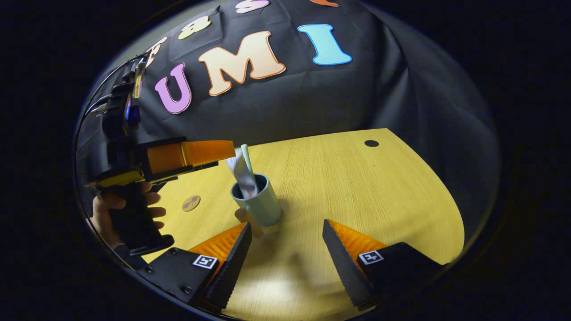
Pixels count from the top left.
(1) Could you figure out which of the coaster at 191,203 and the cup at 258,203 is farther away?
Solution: The coaster.
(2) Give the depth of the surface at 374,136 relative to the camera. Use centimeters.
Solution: Around 51.1 centimeters.
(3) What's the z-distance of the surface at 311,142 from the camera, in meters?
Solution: Around 0.583 meters.
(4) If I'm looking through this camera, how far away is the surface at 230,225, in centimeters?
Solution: Around 28.8 centimeters.
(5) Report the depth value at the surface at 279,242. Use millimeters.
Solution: Around 228 millimeters.
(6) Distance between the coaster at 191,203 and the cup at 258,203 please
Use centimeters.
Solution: Around 32.9 centimeters.
